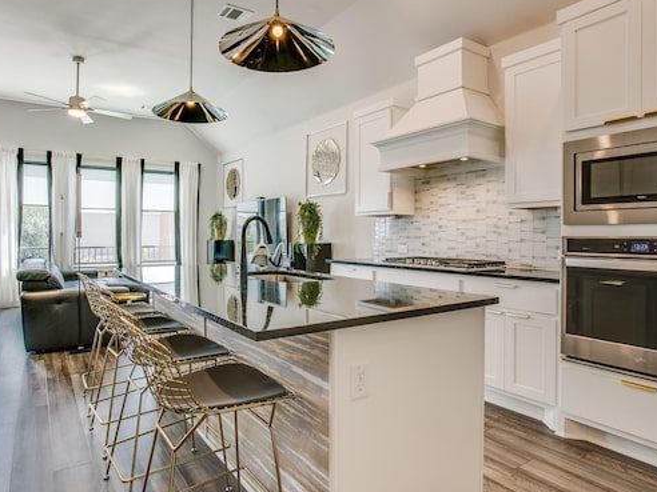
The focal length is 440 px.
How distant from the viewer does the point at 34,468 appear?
2217mm

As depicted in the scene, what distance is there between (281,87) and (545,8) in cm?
338

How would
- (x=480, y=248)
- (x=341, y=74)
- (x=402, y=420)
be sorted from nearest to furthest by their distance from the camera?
(x=402, y=420) → (x=480, y=248) → (x=341, y=74)

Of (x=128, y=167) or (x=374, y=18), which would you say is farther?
(x=128, y=167)

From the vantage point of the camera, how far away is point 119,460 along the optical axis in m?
2.34

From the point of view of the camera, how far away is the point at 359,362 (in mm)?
1586

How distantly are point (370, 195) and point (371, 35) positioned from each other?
5.17 ft

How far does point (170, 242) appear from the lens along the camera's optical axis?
8.59 metres

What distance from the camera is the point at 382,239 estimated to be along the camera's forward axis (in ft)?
16.7

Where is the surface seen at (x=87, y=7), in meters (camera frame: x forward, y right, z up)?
(4.13, -2.33, 2.31)

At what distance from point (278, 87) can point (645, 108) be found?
4437 mm

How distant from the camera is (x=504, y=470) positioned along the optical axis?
2373 mm

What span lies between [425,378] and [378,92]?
157 inches

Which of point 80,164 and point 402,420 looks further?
point 80,164

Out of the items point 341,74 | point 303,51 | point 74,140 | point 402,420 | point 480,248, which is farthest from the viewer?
point 74,140

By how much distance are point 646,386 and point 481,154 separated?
190cm

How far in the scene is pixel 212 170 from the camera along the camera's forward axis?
353 inches

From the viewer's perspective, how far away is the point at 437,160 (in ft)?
12.4

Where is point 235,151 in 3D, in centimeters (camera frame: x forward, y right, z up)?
(825, -176, 179)

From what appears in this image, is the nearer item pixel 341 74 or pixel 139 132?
pixel 341 74

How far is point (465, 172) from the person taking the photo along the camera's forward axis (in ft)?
13.6

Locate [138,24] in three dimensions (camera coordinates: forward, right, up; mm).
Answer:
(4492, -1991, 2314)

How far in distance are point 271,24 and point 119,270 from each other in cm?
223
